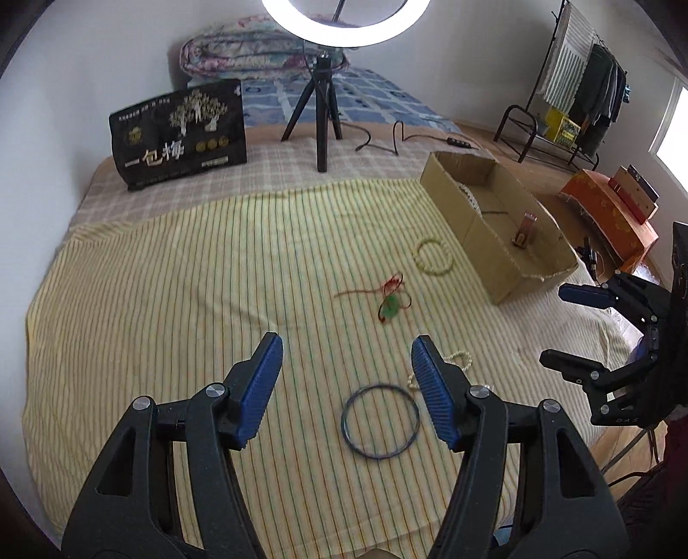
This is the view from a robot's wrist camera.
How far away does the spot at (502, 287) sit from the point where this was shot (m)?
0.271 m.
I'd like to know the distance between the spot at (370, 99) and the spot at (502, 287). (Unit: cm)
79.9 cm.
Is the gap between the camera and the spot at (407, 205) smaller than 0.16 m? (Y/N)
N.
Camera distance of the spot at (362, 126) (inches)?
21.7 in.
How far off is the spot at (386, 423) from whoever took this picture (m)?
0.200 m.
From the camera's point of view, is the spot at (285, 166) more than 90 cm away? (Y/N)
N.
